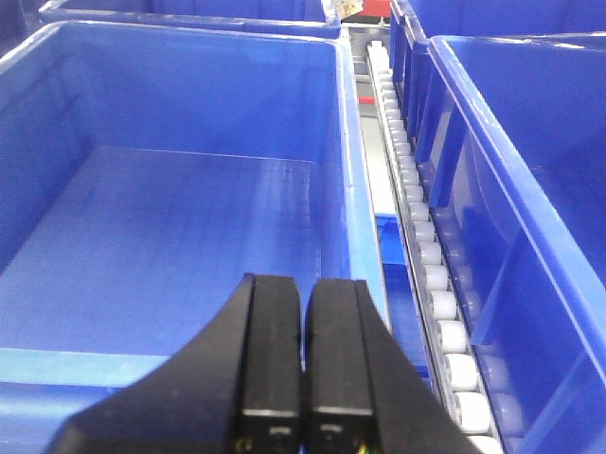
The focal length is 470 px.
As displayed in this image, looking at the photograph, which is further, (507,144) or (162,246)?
(162,246)

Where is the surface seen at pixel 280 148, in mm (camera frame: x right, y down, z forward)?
(-14, -72, 587)

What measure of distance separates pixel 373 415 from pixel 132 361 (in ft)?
0.487

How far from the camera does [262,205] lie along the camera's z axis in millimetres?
524

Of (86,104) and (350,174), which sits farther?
(86,104)

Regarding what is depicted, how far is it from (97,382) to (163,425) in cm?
14.6

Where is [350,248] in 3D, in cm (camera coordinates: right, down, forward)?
(3.2, 2.3, 25.5)

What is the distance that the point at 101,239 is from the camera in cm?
47.0

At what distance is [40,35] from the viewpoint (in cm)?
47.5

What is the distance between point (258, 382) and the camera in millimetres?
85

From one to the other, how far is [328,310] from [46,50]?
477 mm

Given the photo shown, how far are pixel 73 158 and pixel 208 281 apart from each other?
241 mm

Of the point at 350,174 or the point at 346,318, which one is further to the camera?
the point at 350,174

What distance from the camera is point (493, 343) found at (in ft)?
1.228

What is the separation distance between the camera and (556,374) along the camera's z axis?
0.908 feet

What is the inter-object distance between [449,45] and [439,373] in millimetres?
348

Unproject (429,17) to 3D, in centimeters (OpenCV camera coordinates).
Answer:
(24.1, -33.2, 82.4)

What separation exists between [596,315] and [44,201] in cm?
48.5

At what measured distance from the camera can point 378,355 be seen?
0.091 metres

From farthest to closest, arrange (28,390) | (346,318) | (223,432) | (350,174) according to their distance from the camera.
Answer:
(350,174), (28,390), (346,318), (223,432)

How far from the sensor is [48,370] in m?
0.193

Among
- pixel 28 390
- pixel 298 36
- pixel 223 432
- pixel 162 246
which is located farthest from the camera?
pixel 298 36

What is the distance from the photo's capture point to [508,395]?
34.7cm
